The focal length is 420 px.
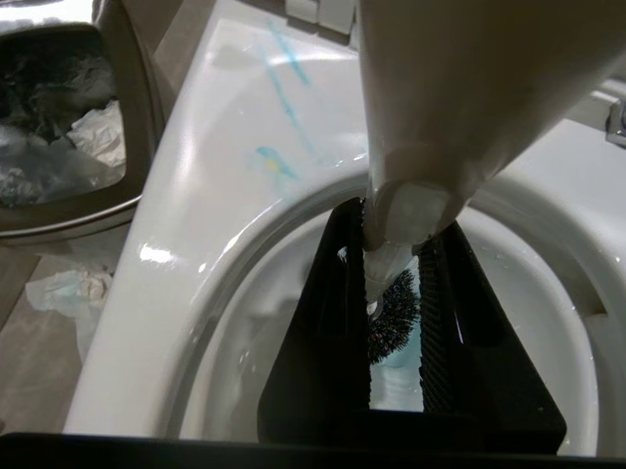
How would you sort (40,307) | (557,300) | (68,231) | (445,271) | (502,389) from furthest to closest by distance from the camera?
1. (40,307)
2. (68,231)
3. (557,300)
4. (445,271)
5. (502,389)

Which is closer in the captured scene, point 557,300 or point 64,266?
point 557,300

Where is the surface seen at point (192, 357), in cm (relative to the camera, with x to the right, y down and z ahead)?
(-7.1, 7.3, 25.6)

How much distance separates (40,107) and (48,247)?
0.187m

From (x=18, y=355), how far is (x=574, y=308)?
2.354ft

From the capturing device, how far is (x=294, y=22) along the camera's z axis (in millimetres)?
257

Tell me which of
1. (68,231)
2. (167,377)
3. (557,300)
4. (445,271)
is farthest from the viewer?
(68,231)

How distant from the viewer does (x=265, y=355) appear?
0.343 metres

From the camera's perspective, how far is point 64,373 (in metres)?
0.634

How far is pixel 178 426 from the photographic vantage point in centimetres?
26.2

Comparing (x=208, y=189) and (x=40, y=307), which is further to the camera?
(x=40, y=307)

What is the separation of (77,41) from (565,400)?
0.545 m

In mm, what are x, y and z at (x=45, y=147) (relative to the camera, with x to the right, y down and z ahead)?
(-262, -86, 435)

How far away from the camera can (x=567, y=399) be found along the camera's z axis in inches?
11.98

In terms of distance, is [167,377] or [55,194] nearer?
[167,377]

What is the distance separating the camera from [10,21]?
0.406 meters

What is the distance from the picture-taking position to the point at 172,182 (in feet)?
0.806

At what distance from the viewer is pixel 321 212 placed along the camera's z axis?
0.288 metres

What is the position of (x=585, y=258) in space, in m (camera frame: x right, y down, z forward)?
(0.177, 0.016, 0.258)

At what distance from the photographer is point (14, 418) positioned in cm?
62.0

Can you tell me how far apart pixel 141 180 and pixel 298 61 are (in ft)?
0.632

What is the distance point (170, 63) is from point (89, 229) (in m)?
0.464

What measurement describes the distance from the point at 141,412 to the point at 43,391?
518 mm
